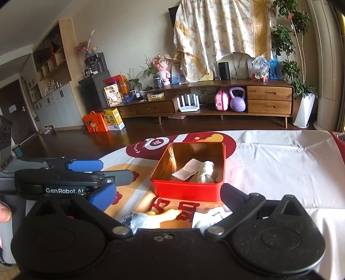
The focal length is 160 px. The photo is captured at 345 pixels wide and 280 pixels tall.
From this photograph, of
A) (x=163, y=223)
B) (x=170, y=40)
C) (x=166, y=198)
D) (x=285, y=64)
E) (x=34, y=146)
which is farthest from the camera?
(x=34, y=146)

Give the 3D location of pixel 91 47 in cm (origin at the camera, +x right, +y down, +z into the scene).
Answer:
(-131.9, -168.9, 212.6)

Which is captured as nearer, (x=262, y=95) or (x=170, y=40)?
(x=262, y=95)

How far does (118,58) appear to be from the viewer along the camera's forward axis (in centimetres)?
213.3

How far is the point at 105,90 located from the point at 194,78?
4.222 ft

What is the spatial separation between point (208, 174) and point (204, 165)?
3.1 cm

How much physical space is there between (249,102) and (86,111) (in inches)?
104.41

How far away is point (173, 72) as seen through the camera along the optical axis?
1.932 metres

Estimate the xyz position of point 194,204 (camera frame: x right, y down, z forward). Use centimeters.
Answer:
(6.2, 14.0, 36.8)

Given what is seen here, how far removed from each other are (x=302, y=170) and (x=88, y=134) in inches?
110.53

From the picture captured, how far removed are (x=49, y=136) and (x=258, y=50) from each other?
14.958 ft

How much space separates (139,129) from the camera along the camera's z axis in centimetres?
214.2

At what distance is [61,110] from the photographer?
291.9cm

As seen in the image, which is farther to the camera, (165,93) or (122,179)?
(165,93)

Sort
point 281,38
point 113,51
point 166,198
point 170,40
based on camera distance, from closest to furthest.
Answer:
point 166,198 → point 281,38 → point 170,40 → point 113,51

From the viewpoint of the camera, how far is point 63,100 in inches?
106.25

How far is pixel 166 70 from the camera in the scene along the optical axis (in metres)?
1.936

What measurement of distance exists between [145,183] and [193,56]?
1.669m

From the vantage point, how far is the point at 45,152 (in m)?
2.366

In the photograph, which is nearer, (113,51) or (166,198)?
(166,198)

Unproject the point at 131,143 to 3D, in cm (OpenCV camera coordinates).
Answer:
(-43.9, -3.9, 186.4)

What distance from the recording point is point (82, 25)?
1960mm

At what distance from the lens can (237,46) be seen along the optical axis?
1359 mm
